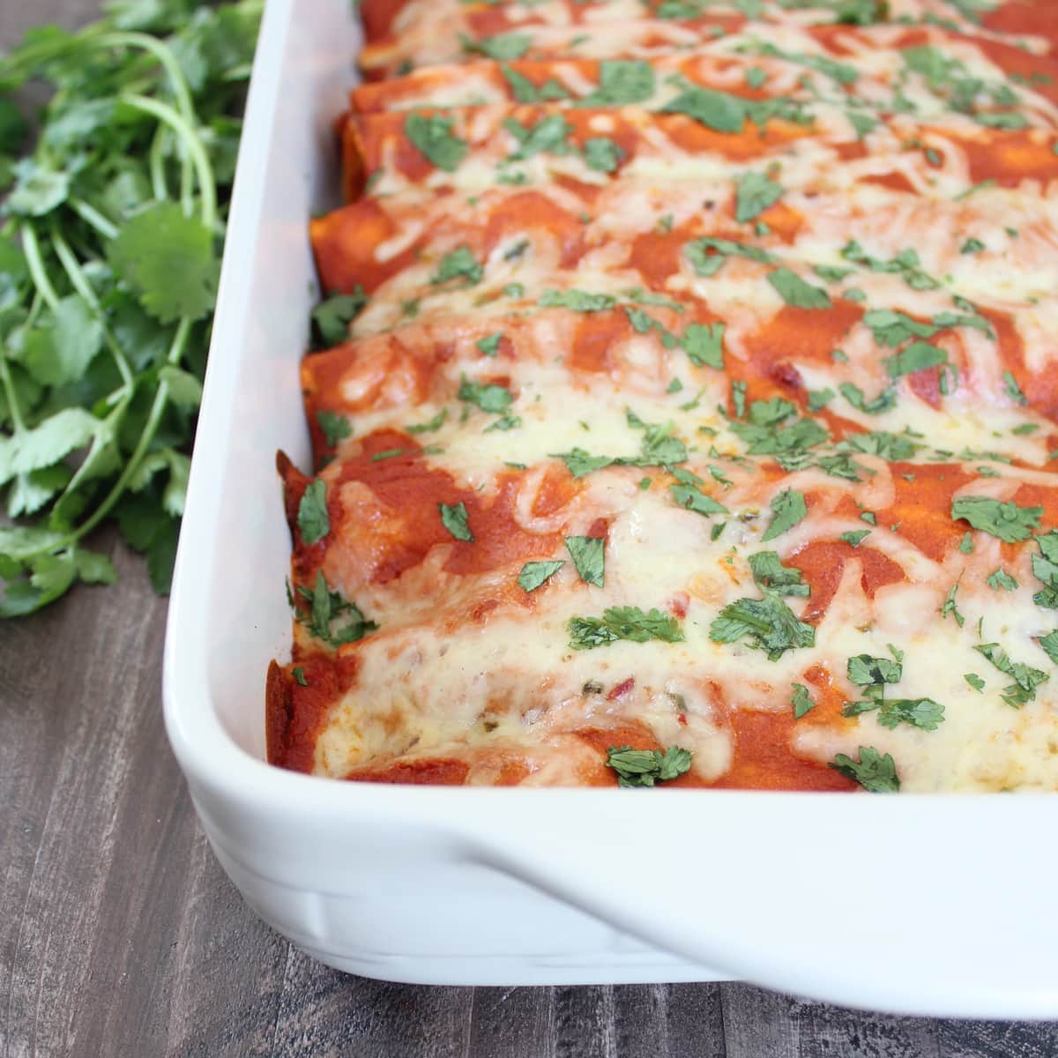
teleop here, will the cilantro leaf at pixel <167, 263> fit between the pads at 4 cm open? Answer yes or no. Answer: Yes
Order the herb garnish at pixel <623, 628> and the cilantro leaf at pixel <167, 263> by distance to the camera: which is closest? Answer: The herb garnish
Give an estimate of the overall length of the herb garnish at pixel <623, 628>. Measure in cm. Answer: 1.8 cm
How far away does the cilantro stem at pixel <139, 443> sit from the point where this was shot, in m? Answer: 0.382 m
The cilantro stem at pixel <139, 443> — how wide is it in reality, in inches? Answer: 0.1 in
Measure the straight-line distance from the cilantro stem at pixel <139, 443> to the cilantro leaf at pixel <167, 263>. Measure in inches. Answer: 1.5 in
